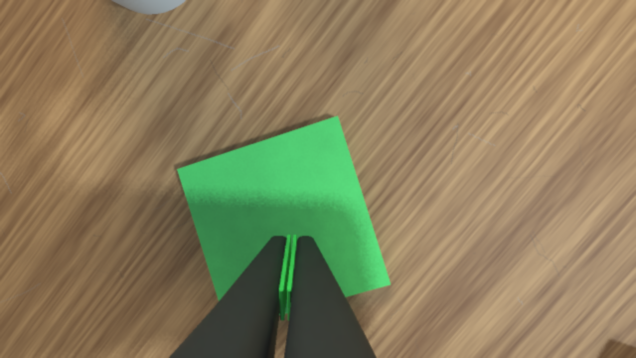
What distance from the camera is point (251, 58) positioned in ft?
0.54

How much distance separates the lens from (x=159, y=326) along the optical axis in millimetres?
174

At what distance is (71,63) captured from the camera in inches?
6.86

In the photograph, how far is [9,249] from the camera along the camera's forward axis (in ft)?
0.59

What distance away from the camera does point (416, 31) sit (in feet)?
0.52

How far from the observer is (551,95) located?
0.15 meters

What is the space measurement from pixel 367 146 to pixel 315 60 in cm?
4.3

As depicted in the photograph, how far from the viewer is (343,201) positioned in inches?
6.15

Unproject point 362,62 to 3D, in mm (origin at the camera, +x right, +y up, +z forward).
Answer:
(19, 50, 161)

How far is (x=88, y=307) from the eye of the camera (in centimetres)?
17.7

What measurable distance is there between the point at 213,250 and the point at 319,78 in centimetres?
8.7

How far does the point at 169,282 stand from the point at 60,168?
7.4 cm

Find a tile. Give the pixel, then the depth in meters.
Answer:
[285,202], 0.159 meters

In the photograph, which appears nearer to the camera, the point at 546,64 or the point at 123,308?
the point at 546,64

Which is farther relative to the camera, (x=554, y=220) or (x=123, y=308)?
(x=123, y=308)

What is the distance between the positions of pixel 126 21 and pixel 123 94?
0.03 meters

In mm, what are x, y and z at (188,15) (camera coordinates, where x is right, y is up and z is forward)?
(-57, 72, 168)
